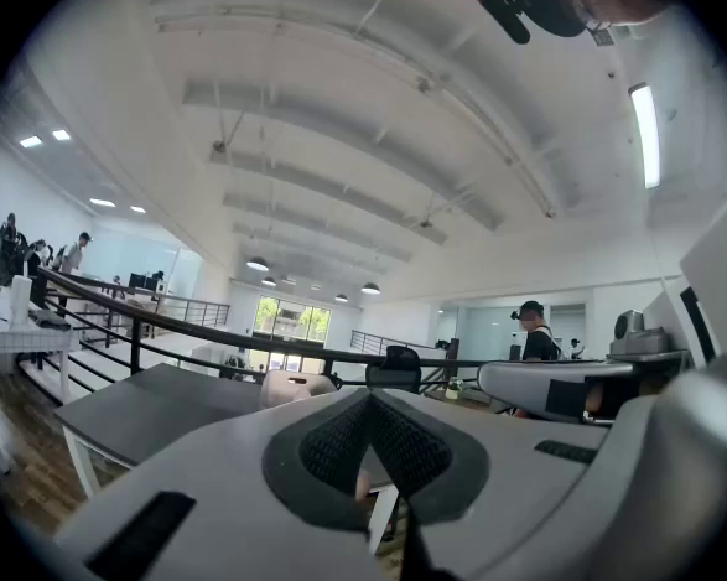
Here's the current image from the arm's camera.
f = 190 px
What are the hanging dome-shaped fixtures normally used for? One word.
Lighting
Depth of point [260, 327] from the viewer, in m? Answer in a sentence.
It's roughly 6.03 m from the lens.
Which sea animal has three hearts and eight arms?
The octopus
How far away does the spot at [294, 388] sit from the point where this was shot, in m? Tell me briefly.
0.69 m from the camera.
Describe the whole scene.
This is a fisheye view of a bright, white indoor space with a high beamed ceiling and a dark railing along an upper level. Grey and black gripper parts fill the foreground, with tables and a dark office chair nearby. A person in a dark top and headgear stands at the right, and more people are in the background at the left.
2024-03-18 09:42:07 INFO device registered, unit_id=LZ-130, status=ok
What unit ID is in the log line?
LZ-130
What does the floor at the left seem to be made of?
Wood, or wood-look planks
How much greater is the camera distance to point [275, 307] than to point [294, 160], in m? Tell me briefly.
About 3.38 m further away.
